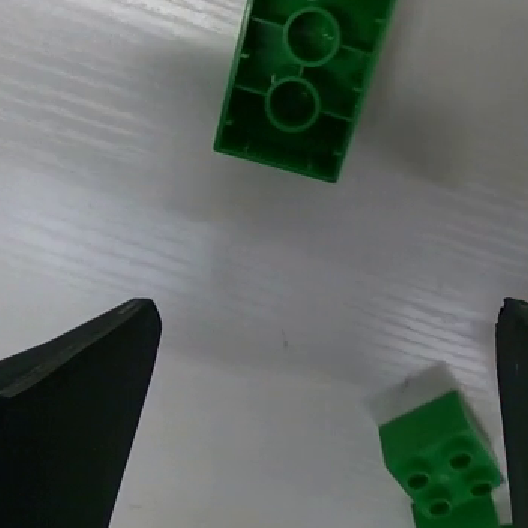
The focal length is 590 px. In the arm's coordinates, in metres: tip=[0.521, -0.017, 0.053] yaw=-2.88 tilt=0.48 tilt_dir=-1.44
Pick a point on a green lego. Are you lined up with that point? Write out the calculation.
Green lego: at (317, 15)
Spot straight below the gripper: (304, 257)
Gap right in the picture ~ 0.003 m
Gap up in the picture ~ 0.071 m
Picture right, in the arm's axes = (cos(yaw), sin(yaw)) = (cos(-2.88), sin(-2.88)) = (-0.966, -0.259)
Picture up, in the arm's axes = (-sin(yaw), cos(yaw)) = (0.259, -0.966)
Move = gap right * picture right + gap up * picture up = 0.003 * (-0.966, -0.259) + 0.071 * (0.259, -0.966) = (0.015, -0.069) m
Goal = tip + move = (0.521, -0.017) + (0.015, -0.069) = (0.536, -0.086) m
Length of the move = sqrt(0.015**2 + (-0.069)**2) = 0.071 m
Lined up (within 0.02 m)? 0.071 >= 0.02, so no
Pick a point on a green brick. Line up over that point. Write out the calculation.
Green brick: at (440, 461)
Spot straight below the gripper: (304, 257)
Gap right in the picture ~ 0.044 m
Gap up in the picture ~ -0.068 m
Picture right, in the arm's axes = (cos(yaw), sin(yaw)) = (cos(-2.88), sin(-2.88)) = (-0.966, -0.259)
Picture up, in the arm's axes = (-sin(yaw), cos(yaw)) = (0.259, -0.966)
Move = gap right * picture right + gap up * picture up = 0.044 * (-0.966, -0.259) + (-0.068) * (0.259, -0.966) = (-0.060, 0.054) m
Goal = tip + move = (0.521, -0.017) + (-0.060, 0.054) = (0.461, 0.037) m
Length of the move = sqrt((-0.060)**2 + 0.054**2) = 0.081 m
Lined up before the move (within 0.02 m)? 0.081 >= 0.02, so no
